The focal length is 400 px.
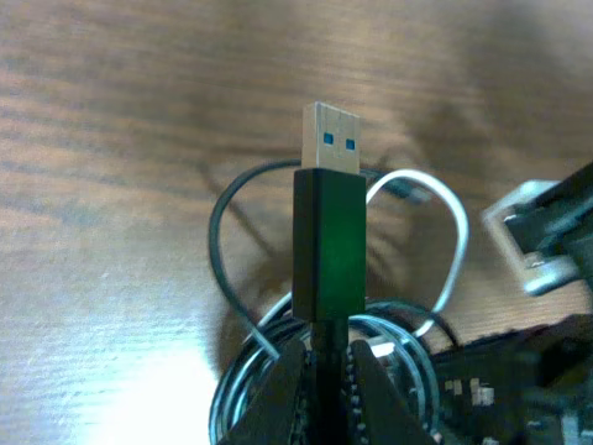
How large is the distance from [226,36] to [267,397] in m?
0.204

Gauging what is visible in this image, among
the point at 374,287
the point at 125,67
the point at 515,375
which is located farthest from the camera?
the point at 374,287

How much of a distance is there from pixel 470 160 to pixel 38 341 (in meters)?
0.261

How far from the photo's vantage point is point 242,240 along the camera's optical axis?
219 millimetres

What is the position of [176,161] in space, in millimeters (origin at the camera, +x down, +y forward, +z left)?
(-32, 212, 61)

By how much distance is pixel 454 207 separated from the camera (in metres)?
0.254

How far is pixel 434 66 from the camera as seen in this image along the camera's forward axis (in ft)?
0.831

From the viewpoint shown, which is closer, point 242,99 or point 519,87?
point 242,99

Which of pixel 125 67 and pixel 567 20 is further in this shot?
pixel 567 20

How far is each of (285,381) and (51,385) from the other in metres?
0.173

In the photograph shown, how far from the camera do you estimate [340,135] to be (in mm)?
96

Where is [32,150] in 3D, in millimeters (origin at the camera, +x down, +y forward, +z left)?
(-34, 197, 123)

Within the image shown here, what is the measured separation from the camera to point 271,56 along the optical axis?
0.744 feet

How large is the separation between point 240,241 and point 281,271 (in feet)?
0.091

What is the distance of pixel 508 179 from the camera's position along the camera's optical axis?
0.265 meters

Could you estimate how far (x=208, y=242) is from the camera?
21.5cm

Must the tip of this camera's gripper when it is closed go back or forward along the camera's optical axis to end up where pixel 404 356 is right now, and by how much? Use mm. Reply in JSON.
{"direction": "forward", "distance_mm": 93}

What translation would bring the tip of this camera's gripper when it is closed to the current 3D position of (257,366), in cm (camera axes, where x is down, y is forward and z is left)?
(3.5, 9.8, 2.5)

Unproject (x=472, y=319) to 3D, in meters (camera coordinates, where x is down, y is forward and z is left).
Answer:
(0.064, 0.254, -0.116)

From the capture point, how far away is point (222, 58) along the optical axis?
0.220 m

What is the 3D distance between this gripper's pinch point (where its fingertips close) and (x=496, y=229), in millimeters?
95

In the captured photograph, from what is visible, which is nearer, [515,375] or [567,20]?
[515,375]

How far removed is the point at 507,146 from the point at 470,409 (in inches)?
7.07

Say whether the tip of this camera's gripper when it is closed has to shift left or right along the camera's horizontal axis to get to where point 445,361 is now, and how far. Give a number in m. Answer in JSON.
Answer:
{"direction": "right", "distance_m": 0.064}

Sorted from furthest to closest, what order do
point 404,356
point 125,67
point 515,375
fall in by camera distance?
1. point 125,67
2. point 404,356
3. point 515,375

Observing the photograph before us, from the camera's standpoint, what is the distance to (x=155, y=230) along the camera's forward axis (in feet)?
0.685
